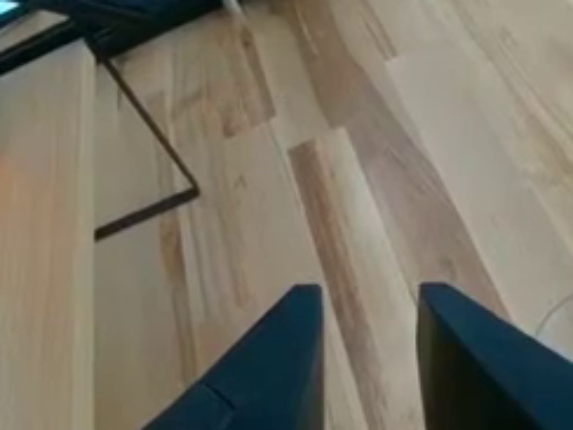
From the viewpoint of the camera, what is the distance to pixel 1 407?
291 millimetres

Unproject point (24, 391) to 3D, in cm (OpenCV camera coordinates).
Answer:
(-9.8, 6.6, 29.2)

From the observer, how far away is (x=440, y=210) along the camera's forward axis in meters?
0.45

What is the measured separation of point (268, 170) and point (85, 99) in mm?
160

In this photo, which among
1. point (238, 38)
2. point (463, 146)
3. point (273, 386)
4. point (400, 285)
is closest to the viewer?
point (273, 386)

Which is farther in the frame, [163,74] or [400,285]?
[163,74]

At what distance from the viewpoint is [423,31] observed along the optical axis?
563 millimetres

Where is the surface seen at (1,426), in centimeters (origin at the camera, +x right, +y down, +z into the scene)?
(-10.5, 7.8, 28.5)

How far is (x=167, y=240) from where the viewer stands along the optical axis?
20.86 inches

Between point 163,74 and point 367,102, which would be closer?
point 367,102

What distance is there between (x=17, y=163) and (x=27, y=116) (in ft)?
0.12

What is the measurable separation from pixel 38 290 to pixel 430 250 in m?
0.22

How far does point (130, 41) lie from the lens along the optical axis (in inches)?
27.96

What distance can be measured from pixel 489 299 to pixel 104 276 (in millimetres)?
267

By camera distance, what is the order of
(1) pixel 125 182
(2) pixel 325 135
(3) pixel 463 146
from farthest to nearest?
(1) pixel 125 182 > (2) pixel 325 135 > (3) pixel 463 146

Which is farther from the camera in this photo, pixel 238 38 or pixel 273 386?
pixel 238 38

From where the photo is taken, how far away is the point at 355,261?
45.5 centimetres

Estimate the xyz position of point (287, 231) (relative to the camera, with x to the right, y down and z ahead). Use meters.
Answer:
(0.001, 0.010, 0.491)

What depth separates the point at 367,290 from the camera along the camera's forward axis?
440mm

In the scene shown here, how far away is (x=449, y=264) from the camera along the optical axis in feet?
1.40

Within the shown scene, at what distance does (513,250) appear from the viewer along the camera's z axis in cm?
41.8

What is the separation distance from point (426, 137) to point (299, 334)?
0.42 m

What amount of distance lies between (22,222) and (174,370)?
0.475 feet
